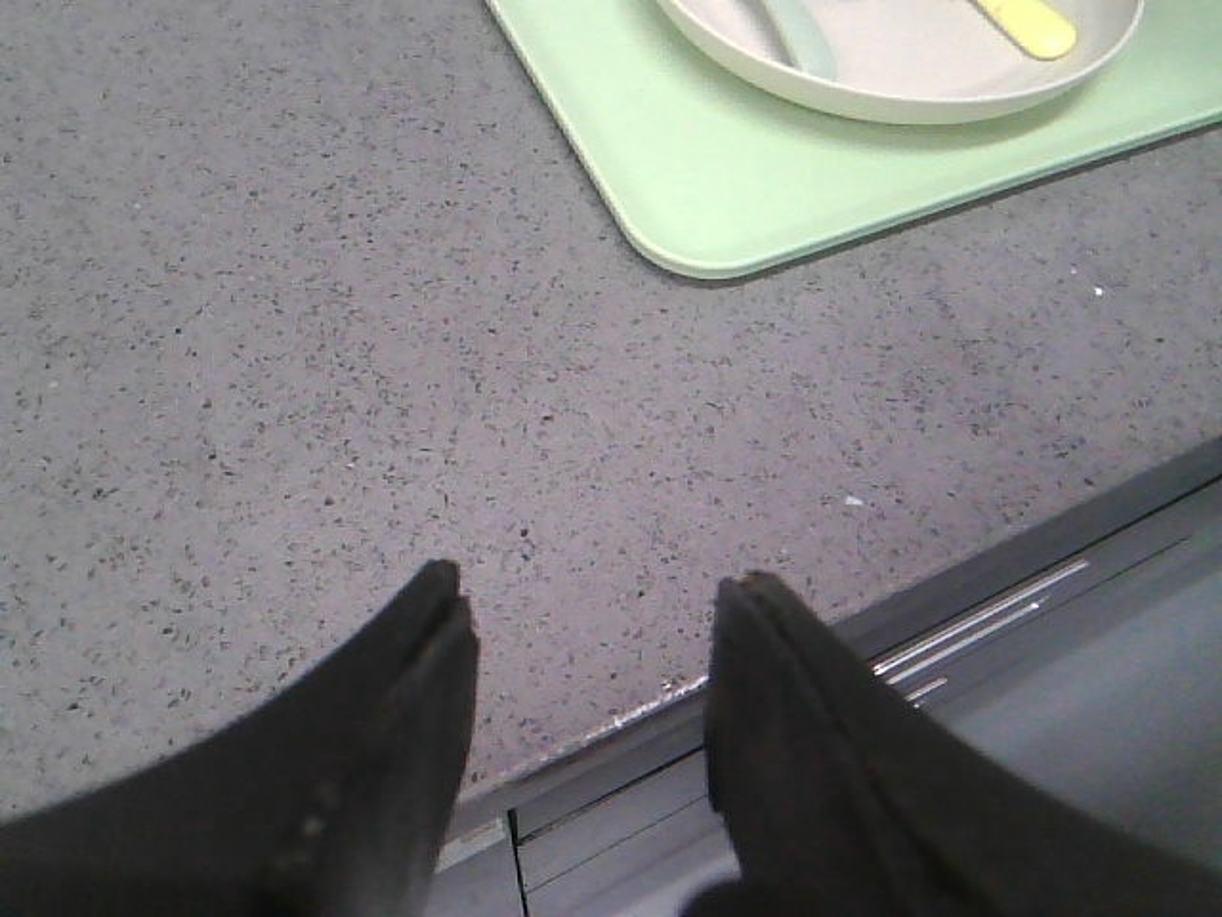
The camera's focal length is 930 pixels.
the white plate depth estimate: 40.2 cm.
